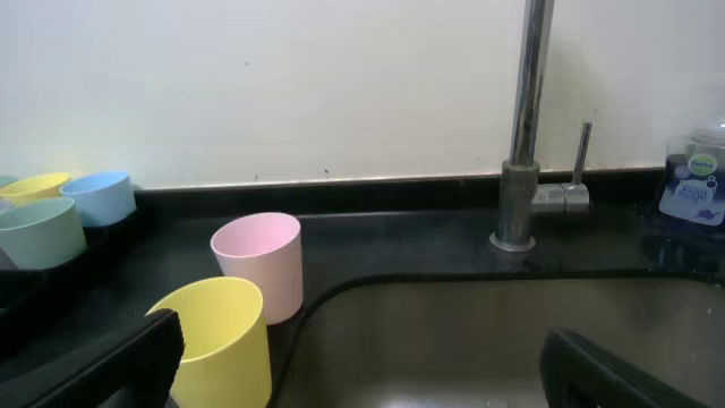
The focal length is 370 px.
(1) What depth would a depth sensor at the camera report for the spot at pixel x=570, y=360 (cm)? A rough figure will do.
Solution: approximately 9 cm
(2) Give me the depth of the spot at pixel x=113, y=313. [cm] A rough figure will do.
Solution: approximately 37 cm
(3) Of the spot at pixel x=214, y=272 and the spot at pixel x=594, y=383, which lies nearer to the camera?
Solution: the spot at pixel x=594, y=383
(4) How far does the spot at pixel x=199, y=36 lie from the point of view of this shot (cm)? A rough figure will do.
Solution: approximately 45 cm
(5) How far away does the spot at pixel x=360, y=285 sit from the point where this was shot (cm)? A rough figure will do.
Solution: approximately 38 cm
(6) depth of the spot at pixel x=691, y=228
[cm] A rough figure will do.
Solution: approximately 42 cm
